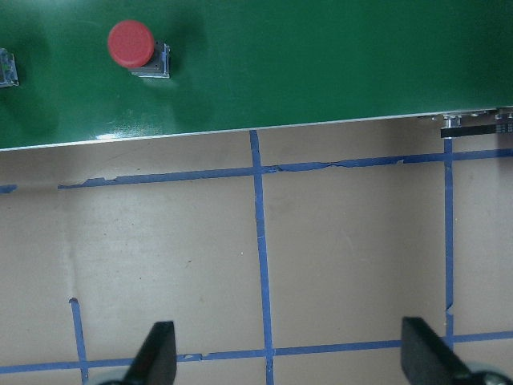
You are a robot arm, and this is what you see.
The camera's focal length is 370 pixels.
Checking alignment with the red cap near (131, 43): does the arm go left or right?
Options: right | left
left
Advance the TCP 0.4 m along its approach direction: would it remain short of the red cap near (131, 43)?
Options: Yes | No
No
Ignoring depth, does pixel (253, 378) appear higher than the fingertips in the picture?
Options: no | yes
no
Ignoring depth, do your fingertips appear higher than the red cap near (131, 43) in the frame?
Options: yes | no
no
